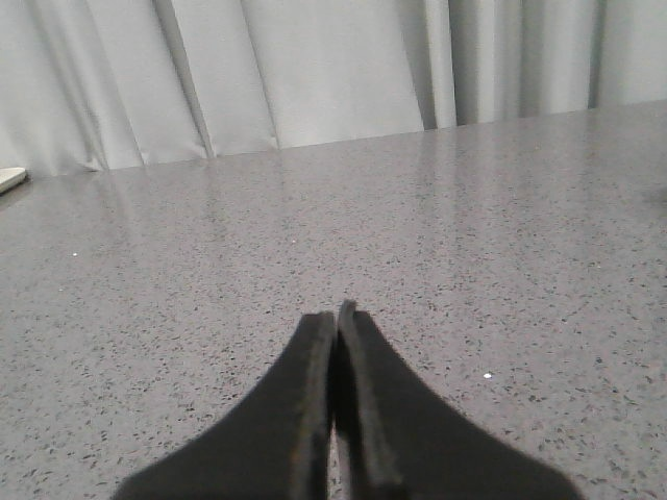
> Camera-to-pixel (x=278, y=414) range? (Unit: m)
About 0.074 m
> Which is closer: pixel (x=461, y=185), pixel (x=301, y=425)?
Pixel (x=301, y=425)
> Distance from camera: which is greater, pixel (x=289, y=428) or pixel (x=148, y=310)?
Pixel (x=148, y=310)
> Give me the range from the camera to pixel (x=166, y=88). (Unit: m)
About 0.645 m
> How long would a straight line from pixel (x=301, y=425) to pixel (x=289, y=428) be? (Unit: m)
About 0.002 m
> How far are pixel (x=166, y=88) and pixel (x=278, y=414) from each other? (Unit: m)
About 0.639 m
